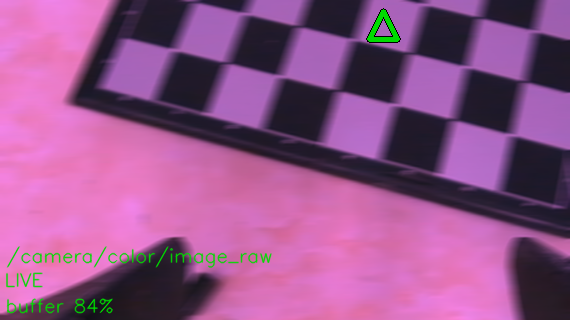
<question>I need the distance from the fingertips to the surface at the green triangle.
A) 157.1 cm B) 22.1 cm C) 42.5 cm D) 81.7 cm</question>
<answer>B</answer>
